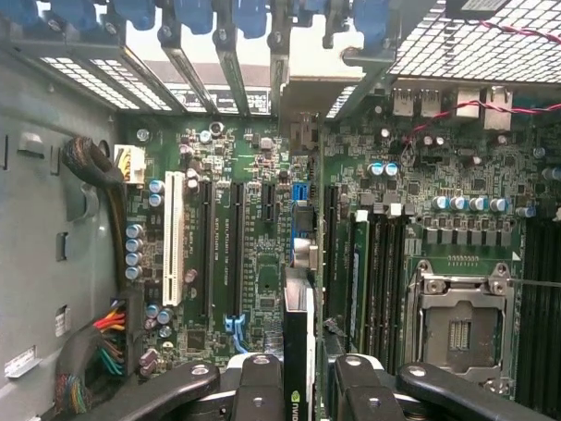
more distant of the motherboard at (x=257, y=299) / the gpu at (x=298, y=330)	The motherboard
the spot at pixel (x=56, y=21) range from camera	13.2 cm
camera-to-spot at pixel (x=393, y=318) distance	24.5 cm
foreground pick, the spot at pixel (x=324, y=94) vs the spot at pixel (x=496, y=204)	The spot at pixel (x=324, y=94)
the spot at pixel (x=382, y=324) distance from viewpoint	24.6 cm
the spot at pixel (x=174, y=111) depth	23.4 cm
